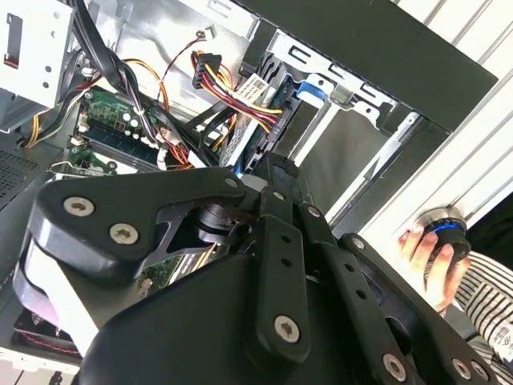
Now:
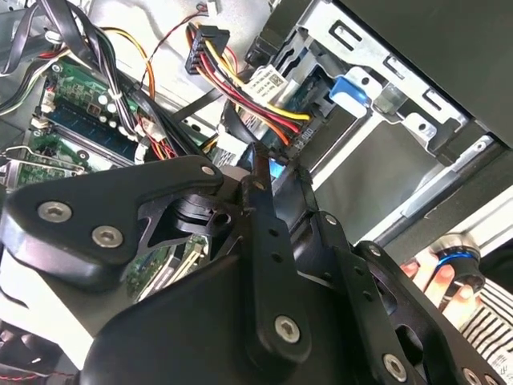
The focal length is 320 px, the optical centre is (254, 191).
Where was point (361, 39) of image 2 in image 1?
[310, 56]
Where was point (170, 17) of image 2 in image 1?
[175, 45]
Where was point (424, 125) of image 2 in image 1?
[369, 109]
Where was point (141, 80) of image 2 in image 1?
[157, 98]
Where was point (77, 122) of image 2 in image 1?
[107, 137]
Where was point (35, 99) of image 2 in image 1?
[72, 122]
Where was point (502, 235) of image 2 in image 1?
[484, 206]
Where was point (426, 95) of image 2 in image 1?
[362, 88]
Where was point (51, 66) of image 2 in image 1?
[84, 94]
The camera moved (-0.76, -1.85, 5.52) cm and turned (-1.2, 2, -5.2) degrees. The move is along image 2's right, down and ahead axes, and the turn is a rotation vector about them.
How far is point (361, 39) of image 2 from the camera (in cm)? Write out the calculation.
Same point in image 1: (310, 56)
Lens distortion: small
Without the rotation = (310, 56) rotated by (1.2, -2, 5.2) degrees = (311, 54)
Shift in x = 311 - 361 = -50 px
Pixels from centre = 311 - 254 = 57 px
Depth = (focal length * move right - pixels from centre * move ahead) / shift = (320 * (-0.76) - 57 * 5.52) / (-50) = (-243.2 - 314.64) / (-50) = -557.84 / (-50) = 11.2 cm
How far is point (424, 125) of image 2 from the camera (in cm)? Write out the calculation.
Same point in image 1: (369, 109)
Lens distortion: small
Without the rotation = (369, 109) rotated by (1.2, -2, 5.2) degrees = (364, 113)
Shift in x = 364 - 424 = -60 px
Pixels from centre = 364 - 254 = 110 px
Depth = (focal length * move right - pixels from centre * move ahead) / shift = (320 * (-0.76) - 110 * 5.52) / (-60) = (-243.2 - 607.2) / (-60) = -850.4 / (-60) = 14.2 cm
